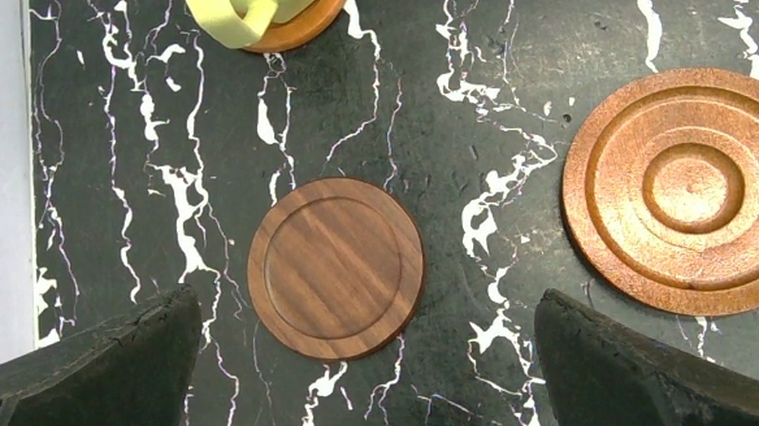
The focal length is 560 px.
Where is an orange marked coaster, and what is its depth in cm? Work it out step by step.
Location: (699, 190)
Edge pixels: (702, 69), (702, 314)
Size in the image = 314 - 69 = 245 px
Real size: about 10.8 cm
Distance = focal length * real size / size in the image = 560 * 10.8 / 245 = 24.7 cm
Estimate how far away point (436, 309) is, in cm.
26.5
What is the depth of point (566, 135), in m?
0.27
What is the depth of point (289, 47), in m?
0.30
